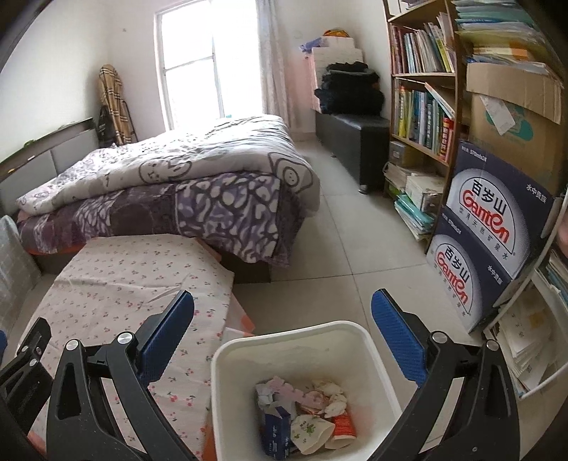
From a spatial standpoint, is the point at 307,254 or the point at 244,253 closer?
the point at 244,253

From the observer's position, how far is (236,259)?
65.2 cm

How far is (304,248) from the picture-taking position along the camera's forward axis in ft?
2.749

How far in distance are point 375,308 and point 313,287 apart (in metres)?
0.598

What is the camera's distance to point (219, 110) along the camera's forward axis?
2203 mm

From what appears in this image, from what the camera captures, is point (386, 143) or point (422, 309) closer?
point (422, 309)

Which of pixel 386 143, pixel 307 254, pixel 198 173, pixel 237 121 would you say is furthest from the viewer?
pixel 237 121

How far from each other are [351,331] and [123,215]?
2.155ft

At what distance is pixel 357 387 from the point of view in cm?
29.4

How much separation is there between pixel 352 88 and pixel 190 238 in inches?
60.62

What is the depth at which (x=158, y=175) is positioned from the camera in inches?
22.37

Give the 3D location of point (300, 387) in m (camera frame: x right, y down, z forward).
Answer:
(0.037, 0.349, 0.402)

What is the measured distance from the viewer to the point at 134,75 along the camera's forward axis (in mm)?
1687

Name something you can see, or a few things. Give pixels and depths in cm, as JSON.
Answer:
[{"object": "white bin", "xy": [227, 372], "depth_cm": 26.8}, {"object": "trash", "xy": [305, 415], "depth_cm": 31.1}]

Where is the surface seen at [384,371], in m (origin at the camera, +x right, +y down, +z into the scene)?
(0.130, 0.180, 0.219)

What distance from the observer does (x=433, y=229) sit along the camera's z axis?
666mm

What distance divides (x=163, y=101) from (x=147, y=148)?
1.486m

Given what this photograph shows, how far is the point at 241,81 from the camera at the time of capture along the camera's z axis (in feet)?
6.540
